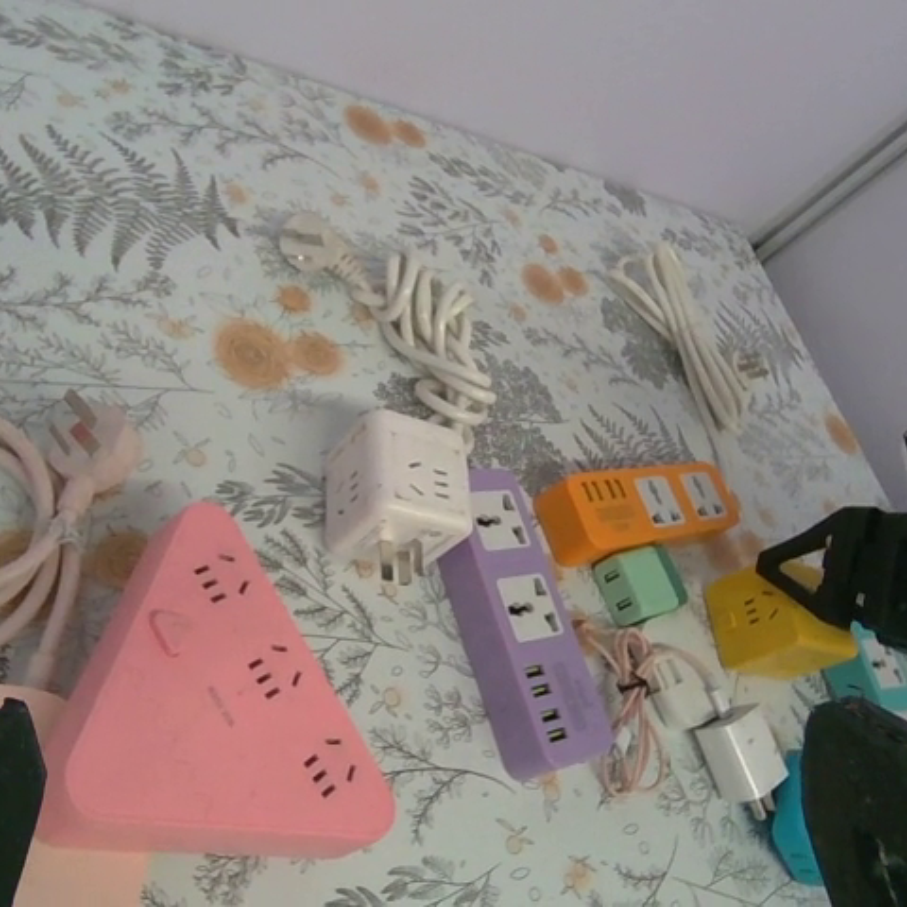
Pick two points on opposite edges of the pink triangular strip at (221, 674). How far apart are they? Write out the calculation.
Actual size ≈ 12.9 cm
Opposite edges: (216, 852), (227, 512)
Size in the image = √((227 - 216)² + (852 - 512)²) = 340 px
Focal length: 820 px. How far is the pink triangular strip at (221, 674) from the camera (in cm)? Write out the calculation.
Depth = focal length × actual size / size in the image = 820 × 12.9 / 340 = 31.1 cm
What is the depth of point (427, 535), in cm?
39.4
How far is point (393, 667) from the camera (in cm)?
39.8
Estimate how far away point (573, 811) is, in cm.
41.2
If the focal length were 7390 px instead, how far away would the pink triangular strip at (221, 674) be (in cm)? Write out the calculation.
Depth = focal length × actual size / size in the image = 7390 × 12.9 / 340 = 280.4 cm
